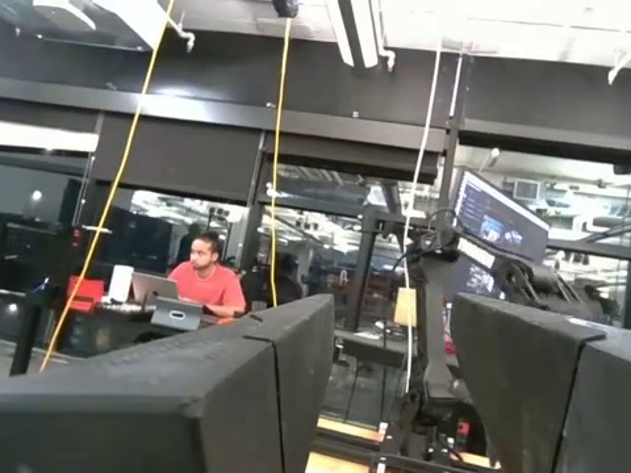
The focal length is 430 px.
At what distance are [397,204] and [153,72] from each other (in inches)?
92.46

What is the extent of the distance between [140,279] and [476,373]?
11.764ft

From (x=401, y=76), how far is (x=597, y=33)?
1354 mm

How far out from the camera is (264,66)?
11.623ft

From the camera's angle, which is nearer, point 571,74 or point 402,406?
point 402,406

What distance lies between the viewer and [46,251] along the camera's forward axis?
2959 mm

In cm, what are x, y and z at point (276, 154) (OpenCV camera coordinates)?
(-30.0, -65.3, 344.3)

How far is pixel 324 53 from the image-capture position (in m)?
3.443

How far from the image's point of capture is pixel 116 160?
3.700 m

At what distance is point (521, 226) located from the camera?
4.185ft

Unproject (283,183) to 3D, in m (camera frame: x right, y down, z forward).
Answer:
(-0.254, -0.433, 3.525)

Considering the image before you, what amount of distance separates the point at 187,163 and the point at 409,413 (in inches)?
127.39

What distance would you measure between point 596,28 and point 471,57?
0.843m

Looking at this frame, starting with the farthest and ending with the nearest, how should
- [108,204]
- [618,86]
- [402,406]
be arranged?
[108,204]
[618,86]
[402,406]

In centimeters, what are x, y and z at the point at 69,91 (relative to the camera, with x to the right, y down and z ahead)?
(-206.3, -122.2, 377.1)

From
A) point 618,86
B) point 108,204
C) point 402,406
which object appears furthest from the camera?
point 108,204

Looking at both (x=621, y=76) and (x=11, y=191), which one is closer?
(x=621, y=76)

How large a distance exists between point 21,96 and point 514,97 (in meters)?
4.040

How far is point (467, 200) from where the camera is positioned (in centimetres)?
109.5

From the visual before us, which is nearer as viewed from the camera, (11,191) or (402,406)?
(402,406)

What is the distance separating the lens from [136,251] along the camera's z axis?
3.614 m

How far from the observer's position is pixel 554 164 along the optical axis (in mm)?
3018

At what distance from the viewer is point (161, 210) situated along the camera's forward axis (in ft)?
11.868
